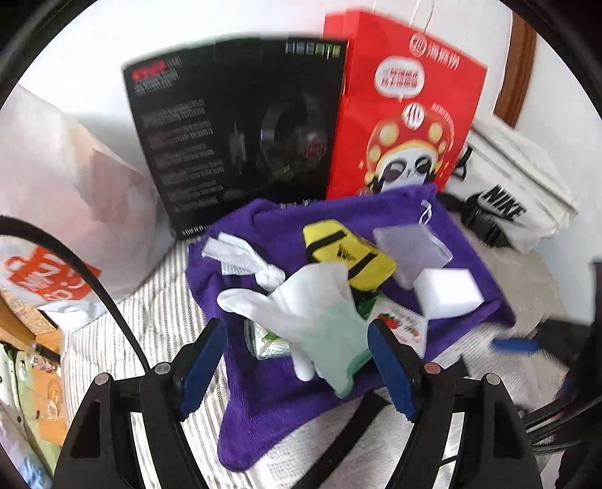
So how far is pixel (371,326) from the black headset box located at (240,132) in centimetres?
20.3

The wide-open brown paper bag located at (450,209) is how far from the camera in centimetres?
not in the image

How far apart are pixel (374,301) and pixel (177,277) in real space, point to point in centimetres?
22.5

Depth reading at the strawberry snack packet in centimetres?
19.1

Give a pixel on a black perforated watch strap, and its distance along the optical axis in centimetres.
not in frame

